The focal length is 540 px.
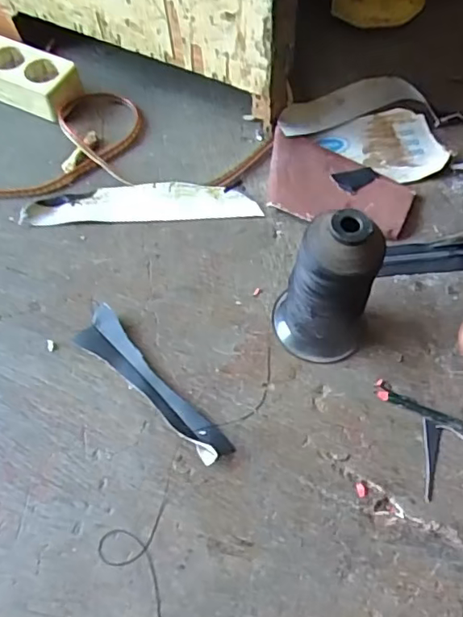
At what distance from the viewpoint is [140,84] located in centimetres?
61.0

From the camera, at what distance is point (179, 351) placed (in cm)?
45.7

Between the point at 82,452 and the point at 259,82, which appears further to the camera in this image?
the point at 259,82

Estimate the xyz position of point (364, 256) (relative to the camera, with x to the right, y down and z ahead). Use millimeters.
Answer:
(88, -34, 356)

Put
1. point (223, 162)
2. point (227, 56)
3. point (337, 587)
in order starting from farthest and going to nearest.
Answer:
point (223, 162) > point (227, 56) > point (337, 587)

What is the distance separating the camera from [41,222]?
1.703 ft

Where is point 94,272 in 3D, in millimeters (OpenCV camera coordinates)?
(-126, -33, 495)

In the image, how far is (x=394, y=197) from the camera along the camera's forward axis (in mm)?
537

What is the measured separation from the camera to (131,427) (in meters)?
0.423

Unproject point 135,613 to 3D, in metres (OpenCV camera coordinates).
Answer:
(-0.066, 0.210, 0.360)

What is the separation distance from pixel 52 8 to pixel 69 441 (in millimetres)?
446

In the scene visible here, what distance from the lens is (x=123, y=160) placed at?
0.553 m

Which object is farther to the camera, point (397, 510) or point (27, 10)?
point (27, 10)

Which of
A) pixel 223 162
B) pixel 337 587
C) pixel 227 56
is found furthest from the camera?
pixel 223 162

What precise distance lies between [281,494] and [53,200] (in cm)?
34.4

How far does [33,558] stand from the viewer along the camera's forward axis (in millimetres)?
377

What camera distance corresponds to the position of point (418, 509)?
398mm

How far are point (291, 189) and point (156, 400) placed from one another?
24.0cm

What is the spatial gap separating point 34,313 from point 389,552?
35.0 cm

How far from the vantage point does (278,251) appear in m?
0.509

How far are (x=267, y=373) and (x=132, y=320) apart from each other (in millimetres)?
128

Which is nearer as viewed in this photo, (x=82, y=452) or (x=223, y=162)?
(x=82, y=452)

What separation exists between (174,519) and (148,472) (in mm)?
41
